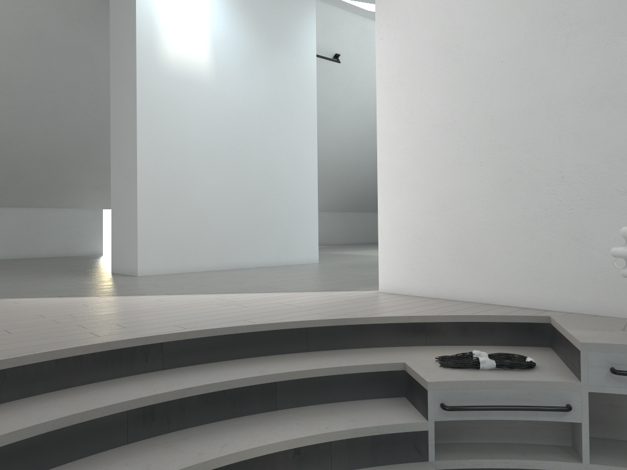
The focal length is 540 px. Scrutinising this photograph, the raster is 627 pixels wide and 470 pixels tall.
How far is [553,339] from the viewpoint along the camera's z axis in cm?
292

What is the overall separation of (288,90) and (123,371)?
5.40 m

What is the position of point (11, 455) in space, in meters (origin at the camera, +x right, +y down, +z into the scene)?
(-1.02, 0.80, 1.84)

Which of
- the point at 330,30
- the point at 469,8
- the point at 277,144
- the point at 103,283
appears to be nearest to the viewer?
the point at 469,8

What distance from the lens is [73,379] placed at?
235cm

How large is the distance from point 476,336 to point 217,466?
5.49 feet

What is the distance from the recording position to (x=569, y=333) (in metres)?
2.56

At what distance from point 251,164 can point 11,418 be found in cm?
510

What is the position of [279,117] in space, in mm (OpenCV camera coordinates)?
(-450, -1337, 7187)

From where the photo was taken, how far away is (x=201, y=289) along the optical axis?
177 inches

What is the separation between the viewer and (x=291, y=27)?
289 inches

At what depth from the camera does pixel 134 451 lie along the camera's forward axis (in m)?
2.09

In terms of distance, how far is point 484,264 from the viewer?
354 centimetres

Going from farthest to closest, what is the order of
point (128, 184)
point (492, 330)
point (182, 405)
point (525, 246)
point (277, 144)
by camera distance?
1. point (277, 144)
2. point (128, 184)
3. point (525, 246)
4. point (492, 330)
5. point (182, 405)

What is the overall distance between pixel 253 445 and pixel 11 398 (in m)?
0.99

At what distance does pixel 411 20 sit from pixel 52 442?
11.3 feet

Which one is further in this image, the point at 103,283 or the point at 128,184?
the point at 128,184

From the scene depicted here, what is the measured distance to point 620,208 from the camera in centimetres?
294

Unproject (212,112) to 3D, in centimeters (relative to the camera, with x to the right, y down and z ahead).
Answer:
(-120, -127, 649)

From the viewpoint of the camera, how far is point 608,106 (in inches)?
118

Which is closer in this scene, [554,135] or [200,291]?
[554,135]

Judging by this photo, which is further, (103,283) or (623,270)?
(103,283)

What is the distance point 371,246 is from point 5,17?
30.2 feet
